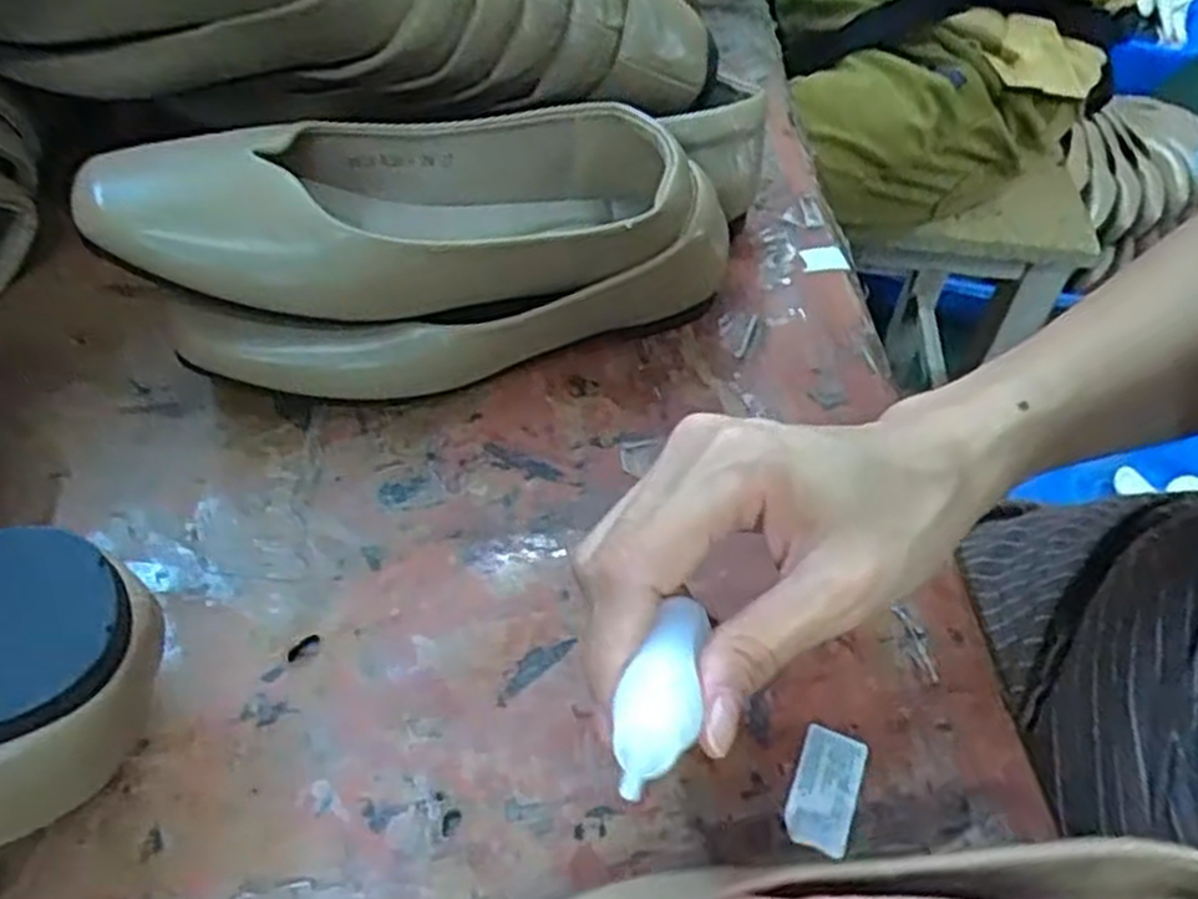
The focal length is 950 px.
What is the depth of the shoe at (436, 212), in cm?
37.8
